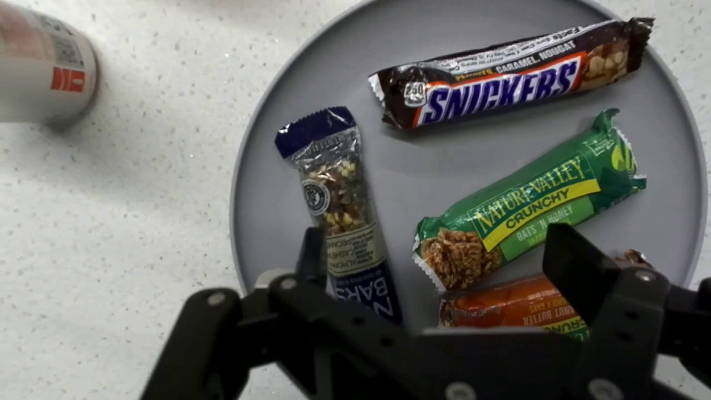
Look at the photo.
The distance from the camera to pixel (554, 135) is 0.230m.
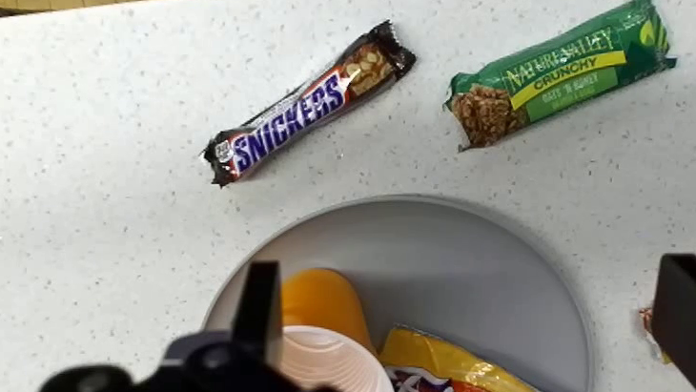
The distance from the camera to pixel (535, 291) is 0.453m.
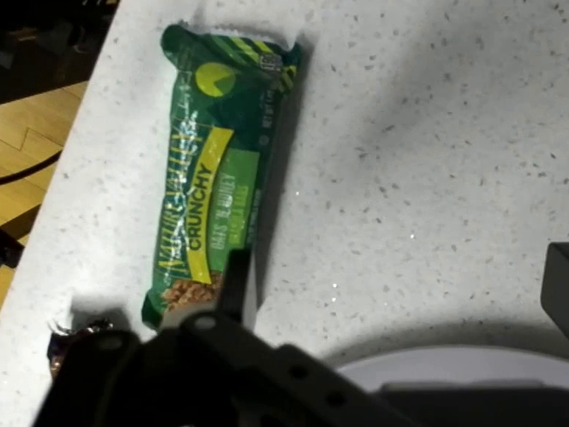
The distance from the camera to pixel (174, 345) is 0.115m.
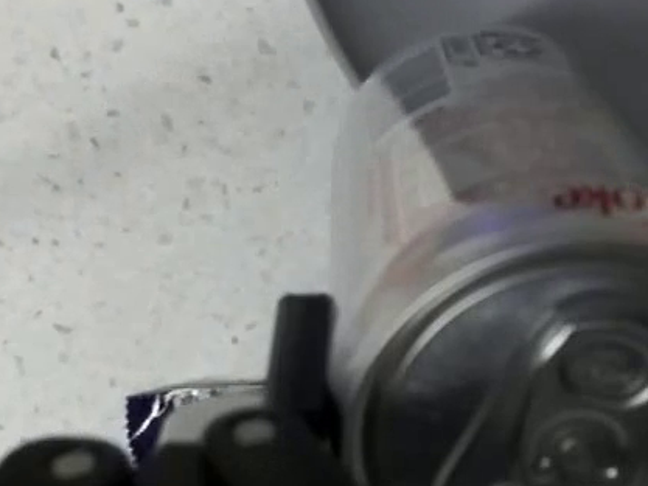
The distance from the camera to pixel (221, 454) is 0.117m.
